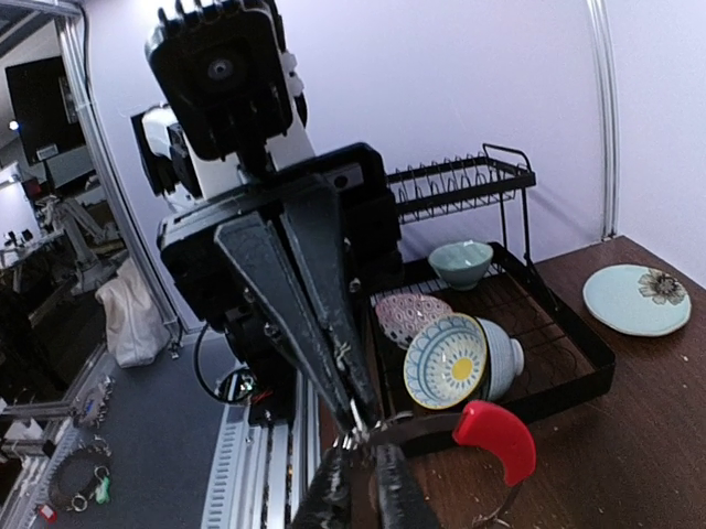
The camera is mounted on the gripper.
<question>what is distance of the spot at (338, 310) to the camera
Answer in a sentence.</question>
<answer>The depth of the spot at (338, 310) is 11.2 cm.</answer>
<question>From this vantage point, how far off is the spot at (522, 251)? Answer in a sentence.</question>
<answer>The spot at (522, 251) lies at roughly 76.1 cm from the camera.</answer>
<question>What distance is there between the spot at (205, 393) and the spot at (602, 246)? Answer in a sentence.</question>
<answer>Going straight from the spot at (205, 393) to the spot at (602, 246) covers 82.6 cm.</answer>
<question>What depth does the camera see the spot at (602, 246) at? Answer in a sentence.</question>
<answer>Along the camera's viewing axis, the spot at (602, 246) is 68.1 cm out.</answer>
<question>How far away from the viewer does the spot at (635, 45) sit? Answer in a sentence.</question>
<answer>From where the picture was taken, the spot at (635, 45) is about 49.5 cm away.</answer>
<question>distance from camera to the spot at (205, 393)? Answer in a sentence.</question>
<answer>From the viewpoint of this photo, the spot at (205, 393) is 57.1 cm away.</answer>
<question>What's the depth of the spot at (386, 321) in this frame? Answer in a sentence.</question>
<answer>The image puts the spot at (386, 321) at a depth of 52.4 cm.</answer>
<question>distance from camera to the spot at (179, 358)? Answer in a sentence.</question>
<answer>The camera is separated from the spot at (179, 358) by 67.5 cm.</answer>
